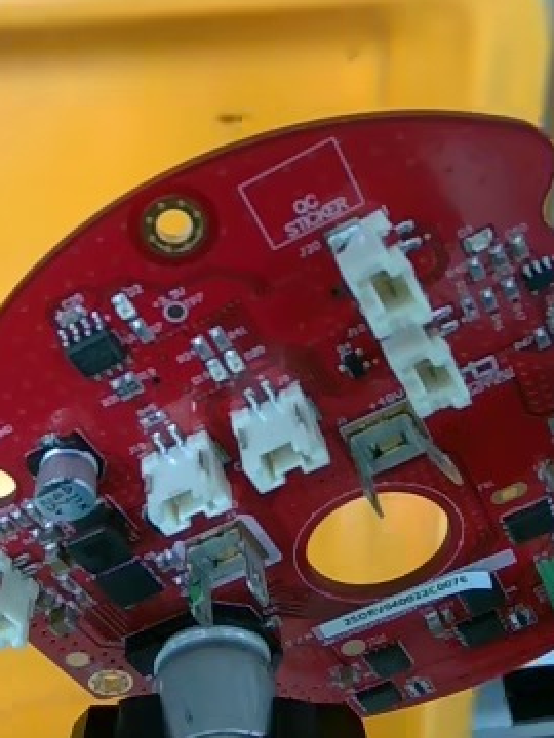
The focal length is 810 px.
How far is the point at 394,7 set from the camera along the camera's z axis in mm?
183

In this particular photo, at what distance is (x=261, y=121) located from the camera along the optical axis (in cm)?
24.4

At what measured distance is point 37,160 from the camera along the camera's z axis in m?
0.24

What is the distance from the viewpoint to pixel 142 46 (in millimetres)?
229

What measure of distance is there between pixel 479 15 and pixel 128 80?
0.343 ft

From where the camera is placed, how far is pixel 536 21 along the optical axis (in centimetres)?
17.8

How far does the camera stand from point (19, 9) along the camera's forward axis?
0.536 ft

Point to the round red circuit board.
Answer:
[343, 388]

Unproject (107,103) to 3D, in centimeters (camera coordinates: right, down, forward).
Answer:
(-5.0, -7.9, 23.5)

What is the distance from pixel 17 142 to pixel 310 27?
93 mm

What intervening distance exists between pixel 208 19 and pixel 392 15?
61 mm

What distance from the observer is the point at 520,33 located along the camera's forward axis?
0.18m

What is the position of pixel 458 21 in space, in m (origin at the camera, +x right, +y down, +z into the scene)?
(0.040, -0.078, 0.180)

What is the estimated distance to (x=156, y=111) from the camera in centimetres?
23.8
